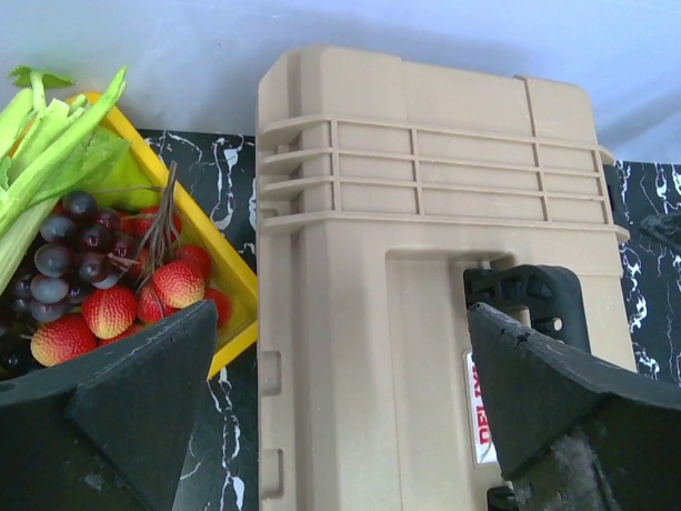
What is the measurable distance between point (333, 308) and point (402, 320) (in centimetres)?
4.8

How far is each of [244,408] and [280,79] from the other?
281mm

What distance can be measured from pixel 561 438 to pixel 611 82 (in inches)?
17.23

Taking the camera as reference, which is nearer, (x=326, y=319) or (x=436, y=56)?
(x=326, y=319)

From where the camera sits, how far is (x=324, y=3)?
28.8 cm

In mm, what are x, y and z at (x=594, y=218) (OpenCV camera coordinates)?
(161, -23, 270)

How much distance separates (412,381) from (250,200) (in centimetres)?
27.4

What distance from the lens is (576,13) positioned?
12.35 inches

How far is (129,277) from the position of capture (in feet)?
1.148

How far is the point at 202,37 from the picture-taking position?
309mm

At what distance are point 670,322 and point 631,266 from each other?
89 millimetres

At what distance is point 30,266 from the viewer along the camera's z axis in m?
0.284

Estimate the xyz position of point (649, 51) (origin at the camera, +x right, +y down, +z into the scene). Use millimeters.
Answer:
(264, -175, 364)

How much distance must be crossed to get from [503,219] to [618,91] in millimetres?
288

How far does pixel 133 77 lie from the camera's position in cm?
34.5

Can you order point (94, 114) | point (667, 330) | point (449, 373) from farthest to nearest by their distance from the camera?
point (667, 330) > point (94, 114) > point (449, 373)

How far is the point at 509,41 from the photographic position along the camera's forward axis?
0.339m

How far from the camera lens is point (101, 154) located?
0.300m

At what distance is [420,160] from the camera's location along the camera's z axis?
241 millimetres

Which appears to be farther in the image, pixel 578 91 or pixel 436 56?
pixel 436 56

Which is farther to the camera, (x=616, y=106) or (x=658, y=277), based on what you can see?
(x=658, y=277)

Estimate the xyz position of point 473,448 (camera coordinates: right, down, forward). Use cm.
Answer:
(7.2, 10.5, 23.2)

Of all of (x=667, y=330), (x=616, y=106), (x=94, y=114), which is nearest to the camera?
(x=94, y=114)
